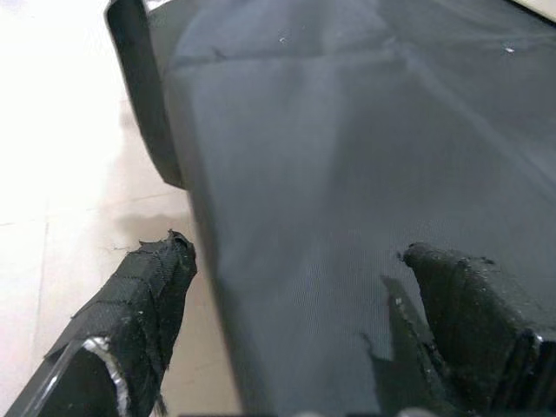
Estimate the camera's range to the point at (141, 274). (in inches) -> 3.0 inches
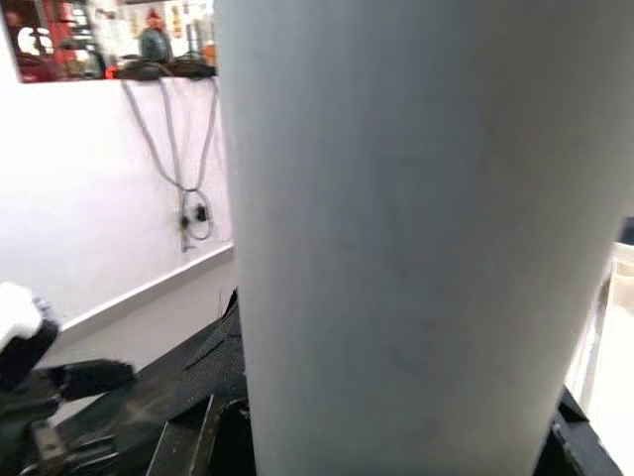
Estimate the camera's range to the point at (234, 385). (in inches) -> 2.7 inches
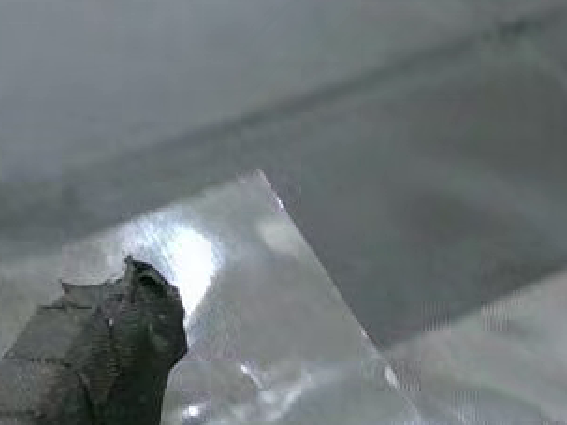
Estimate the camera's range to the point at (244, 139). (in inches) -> 6.9 inches
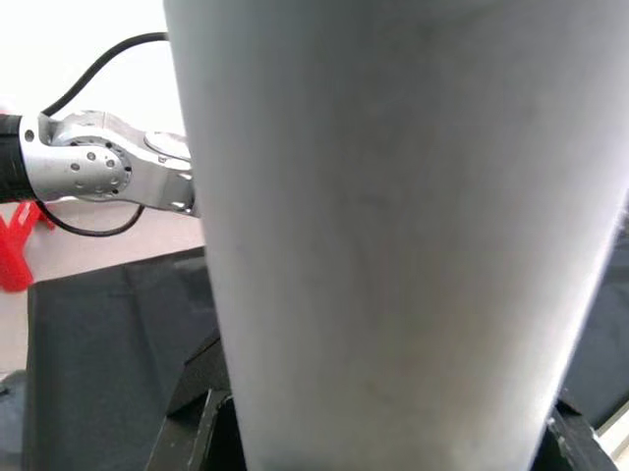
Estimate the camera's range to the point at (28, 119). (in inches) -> 10.1 inches
